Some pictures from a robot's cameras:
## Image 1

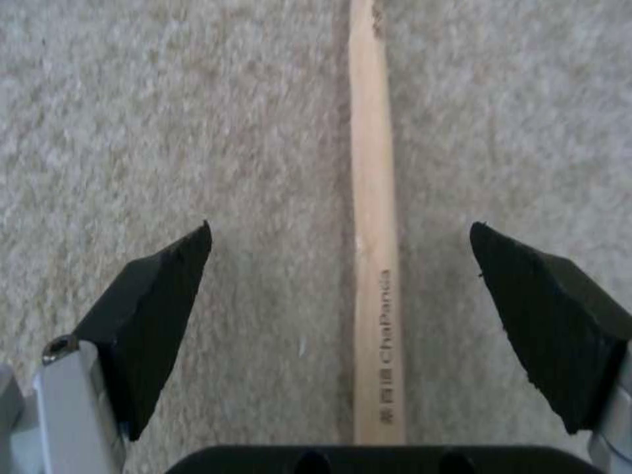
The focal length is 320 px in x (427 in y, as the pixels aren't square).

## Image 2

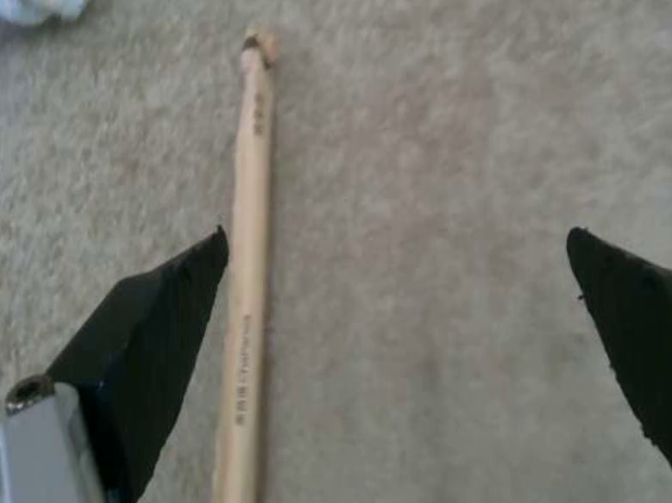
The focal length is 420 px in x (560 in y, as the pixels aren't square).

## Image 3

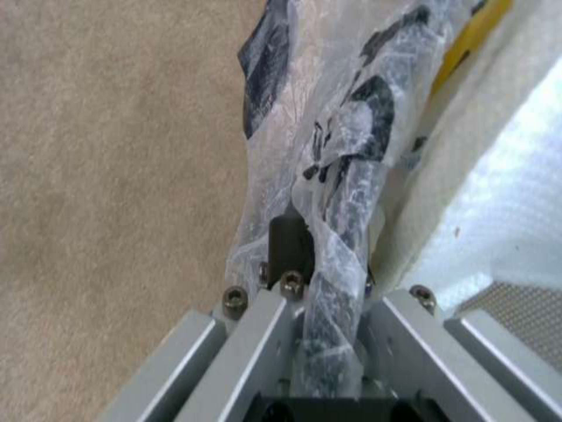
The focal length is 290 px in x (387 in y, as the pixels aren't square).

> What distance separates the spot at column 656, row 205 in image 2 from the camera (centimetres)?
20.1
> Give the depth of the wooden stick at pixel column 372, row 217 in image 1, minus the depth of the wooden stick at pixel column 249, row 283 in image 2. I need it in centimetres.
-8.4
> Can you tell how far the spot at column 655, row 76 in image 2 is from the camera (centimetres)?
22.0
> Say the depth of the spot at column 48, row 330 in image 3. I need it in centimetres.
33.7
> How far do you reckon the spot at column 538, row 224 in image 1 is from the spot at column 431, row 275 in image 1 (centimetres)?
4.6
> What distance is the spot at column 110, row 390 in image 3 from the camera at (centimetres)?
34.3
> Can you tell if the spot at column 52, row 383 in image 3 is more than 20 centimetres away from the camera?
yes
